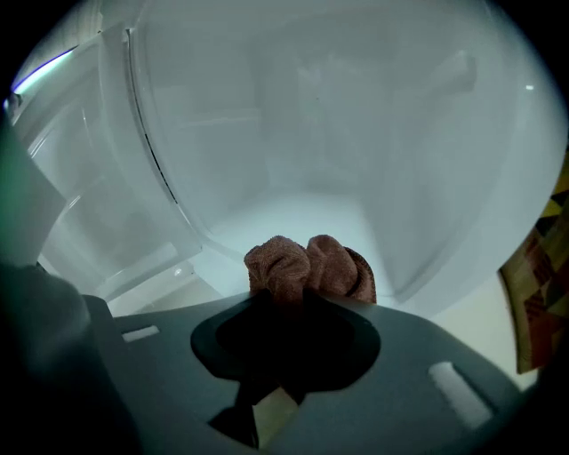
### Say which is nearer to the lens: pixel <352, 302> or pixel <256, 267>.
pixel <352, 302>

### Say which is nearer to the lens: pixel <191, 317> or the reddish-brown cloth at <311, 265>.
pixel <191, 317>

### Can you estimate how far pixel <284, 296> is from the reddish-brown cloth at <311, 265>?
roughly 2.9 cm

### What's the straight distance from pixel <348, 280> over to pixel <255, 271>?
roughly 7.3 cm

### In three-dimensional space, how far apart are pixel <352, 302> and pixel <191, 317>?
roughly 8.7 cm

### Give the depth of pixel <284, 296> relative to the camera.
roughly 8.4 cm

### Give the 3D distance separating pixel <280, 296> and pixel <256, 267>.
roughly 2.9 cm

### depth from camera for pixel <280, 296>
roughly 8.5 cm

